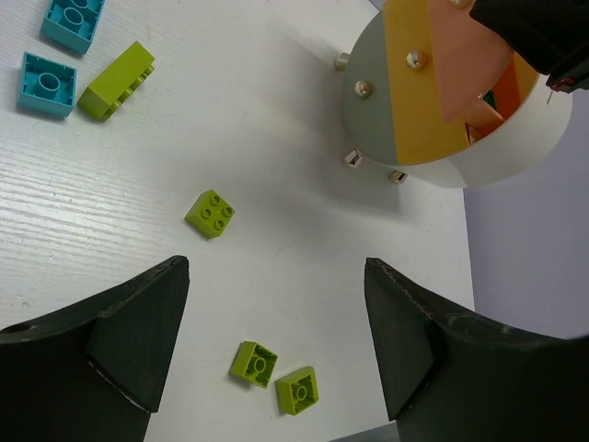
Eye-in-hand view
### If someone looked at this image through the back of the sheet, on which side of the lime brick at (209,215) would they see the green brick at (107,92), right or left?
Right.

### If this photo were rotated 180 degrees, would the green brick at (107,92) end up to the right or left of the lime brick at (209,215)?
Right.

